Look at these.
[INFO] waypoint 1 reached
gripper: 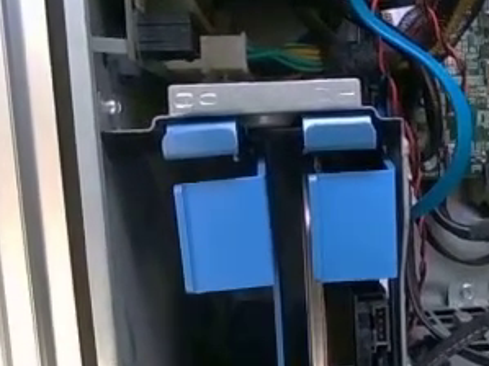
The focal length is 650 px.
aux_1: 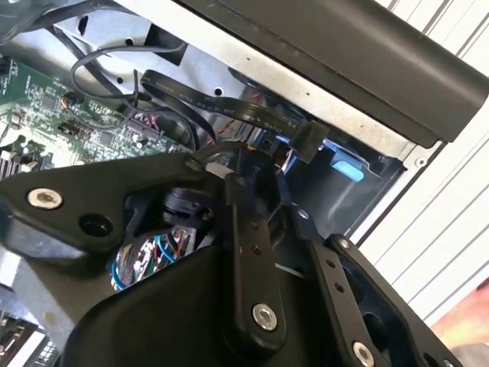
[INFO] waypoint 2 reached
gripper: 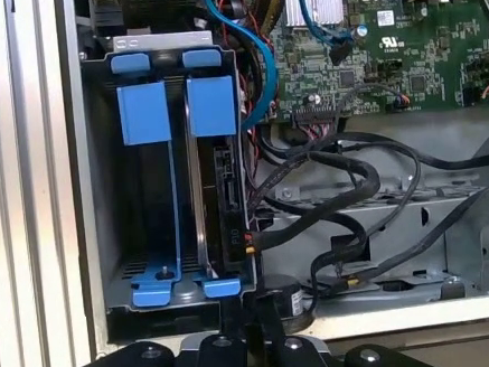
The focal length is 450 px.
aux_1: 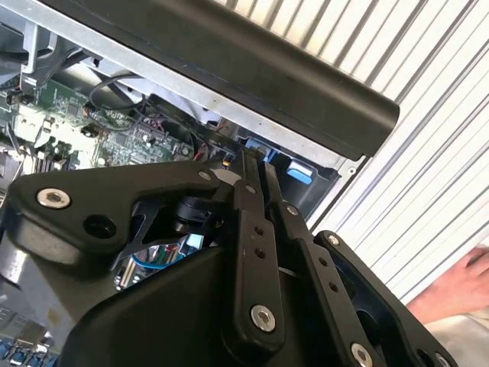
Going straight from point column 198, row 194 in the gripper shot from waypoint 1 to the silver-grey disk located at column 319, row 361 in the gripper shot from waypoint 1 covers 5.0 cm.
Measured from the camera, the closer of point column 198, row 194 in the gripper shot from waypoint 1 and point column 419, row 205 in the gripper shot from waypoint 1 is point column 198, row 194 in the gripper shot from waypoint 1.
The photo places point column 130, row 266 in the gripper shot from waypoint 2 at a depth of 25.5 cm.
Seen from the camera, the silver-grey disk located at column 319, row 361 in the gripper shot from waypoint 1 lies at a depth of 15.6 cm.
